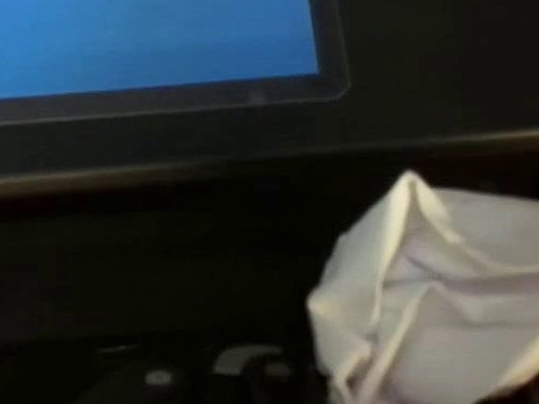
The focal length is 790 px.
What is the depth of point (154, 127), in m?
0.181
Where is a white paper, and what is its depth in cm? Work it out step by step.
Position in the image: (475, 283)
Edges: (338, 243), (526, 381)
Span in pixels = sqrt((526 - 338)^2 + (381 - 243)^2) = 233 px
True span ≈ 3.7 cm
Depth = focal length * true span / span in pixels = 790 * 3.7 / 233 = 12.5 cm
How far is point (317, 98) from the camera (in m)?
0.180
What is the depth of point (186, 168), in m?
0.178
